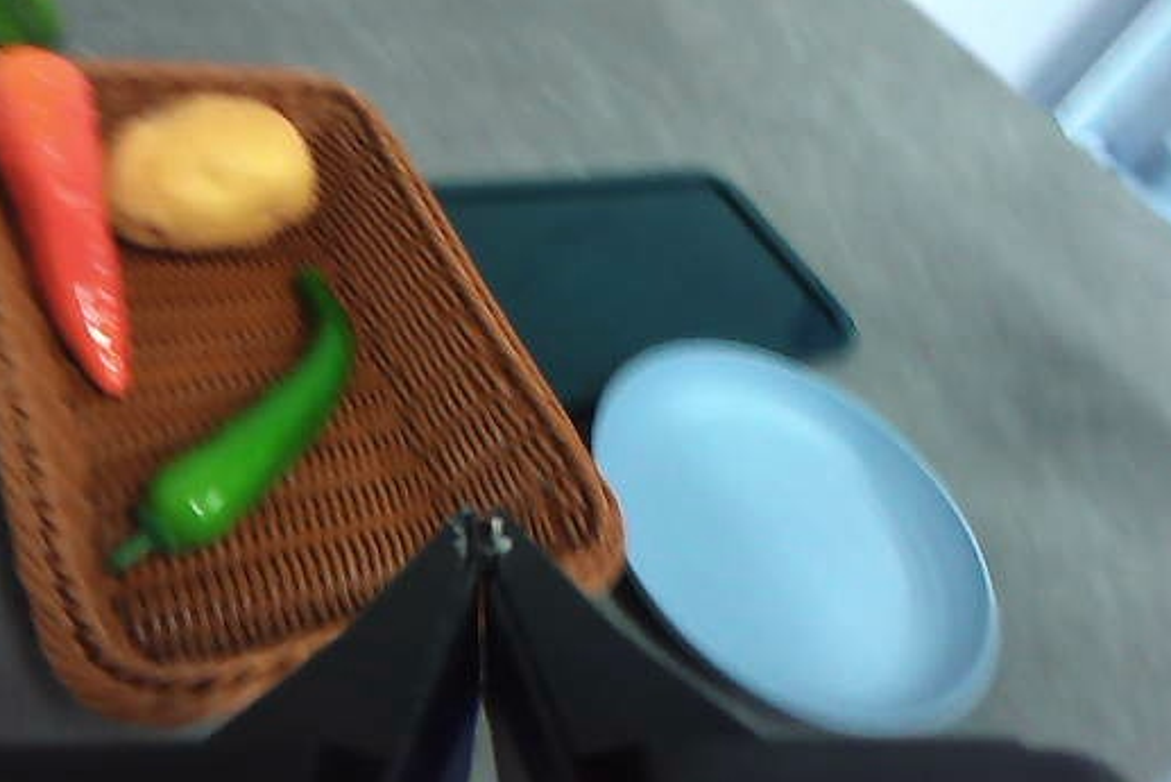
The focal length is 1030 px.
- real distance the green pepper @ x=252, y=443 to the brown wicker basket @ x=465, y=357: 98 mm
- viewer distance to the green pepper: 365 mm
- the tan potato real width: 84 mm
- Euclidean distance the tan potato @ x=209, y=168 to the orange carrot @ x=60, y=198: 60 mm
